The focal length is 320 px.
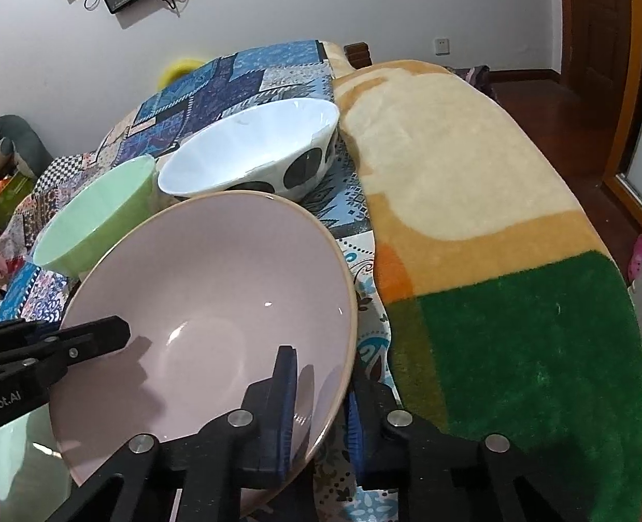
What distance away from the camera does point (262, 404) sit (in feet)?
0.27

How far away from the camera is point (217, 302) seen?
167mm

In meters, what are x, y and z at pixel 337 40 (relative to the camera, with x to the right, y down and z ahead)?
(0.082, -1.026, 1.229)

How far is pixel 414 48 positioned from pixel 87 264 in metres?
1.66

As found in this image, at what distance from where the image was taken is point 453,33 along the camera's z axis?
4.046 ft

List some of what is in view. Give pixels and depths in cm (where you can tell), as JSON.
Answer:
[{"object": "white bowl", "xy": [261, 149], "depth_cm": 26.6}, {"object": "wooden door", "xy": [593, 14]}, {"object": "green bowl", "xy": [90, 222], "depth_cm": 26.3}, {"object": "pink plate", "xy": [210, 310], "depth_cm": 16.7}]

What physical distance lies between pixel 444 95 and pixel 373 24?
1385 mm

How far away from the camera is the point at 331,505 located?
0.10 metres

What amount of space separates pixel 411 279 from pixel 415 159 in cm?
8.8

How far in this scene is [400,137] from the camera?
8.11 inches

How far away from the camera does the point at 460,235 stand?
15.0 cm

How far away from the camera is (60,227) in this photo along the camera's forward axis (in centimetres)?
24.1

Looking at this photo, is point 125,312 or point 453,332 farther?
point 125,312

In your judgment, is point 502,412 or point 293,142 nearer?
point 502,412

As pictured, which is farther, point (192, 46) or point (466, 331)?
point (192, 46)

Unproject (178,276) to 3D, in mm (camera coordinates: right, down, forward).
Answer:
(-80, 8, 169)

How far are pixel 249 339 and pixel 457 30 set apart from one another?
1.79 meters

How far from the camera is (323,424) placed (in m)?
0.08
